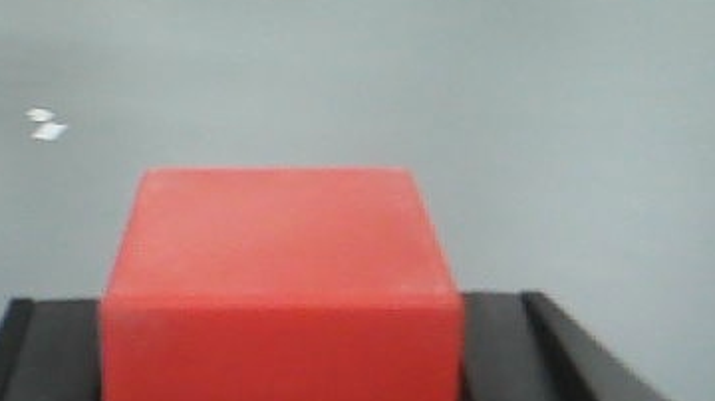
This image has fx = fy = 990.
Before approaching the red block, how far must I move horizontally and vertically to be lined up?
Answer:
For a straight-on approach to the red block, shift the end effector 0.0 in to the right and 0.8 in up.
